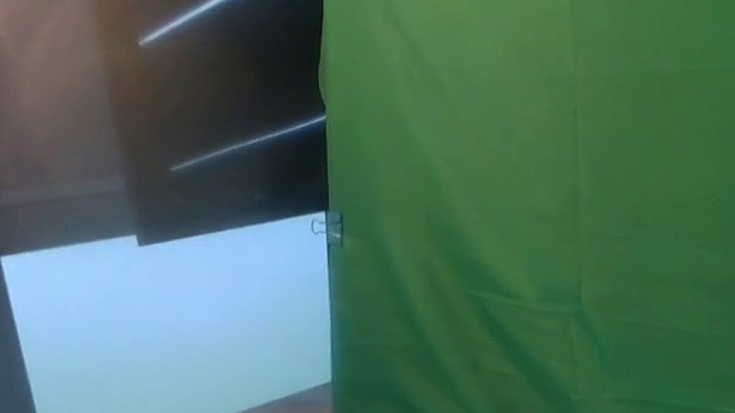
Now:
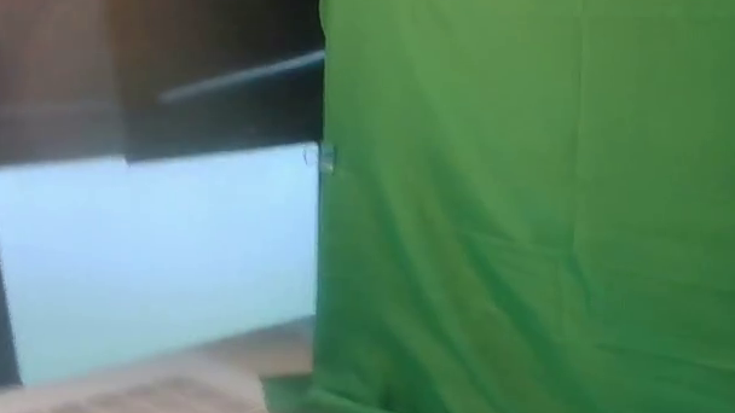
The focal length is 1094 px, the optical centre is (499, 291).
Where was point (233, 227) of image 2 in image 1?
[247, 295]
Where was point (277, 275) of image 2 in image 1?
[291, 347]
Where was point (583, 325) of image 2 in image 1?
[599, 378]
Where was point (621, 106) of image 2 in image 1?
[622, 162]
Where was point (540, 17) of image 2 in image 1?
[536, 79]
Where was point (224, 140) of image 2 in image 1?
[232, 211]
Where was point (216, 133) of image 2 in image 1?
[225, 204]
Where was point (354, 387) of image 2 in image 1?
out of view
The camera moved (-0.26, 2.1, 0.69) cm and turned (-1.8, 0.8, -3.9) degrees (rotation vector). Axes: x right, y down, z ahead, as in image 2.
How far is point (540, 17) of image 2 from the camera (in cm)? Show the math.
Same point in image 1: (536, 79)
Lens distortion: small
With the camera's turn undone = (536, 79) rotated by (1.8, -0.8, 3.9) degrees = (537, 46)
Shift in y = 46 - 17 = 29 px
Pixels from centre = 46 - 291 = -245 px
Depth = (focal length * move down - pixels from centre * move ahead) / shift = (1094 * 2.1 - (-245) * 0.69) / 29 = (2297.4 - (-169.05)) / 29 = 2466.45 / 29 = 85.0 cm
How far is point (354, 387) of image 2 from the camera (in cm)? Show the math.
Same point in image 1: out of view, so can't triangulate
Depth by eye ~ 105.0 cm
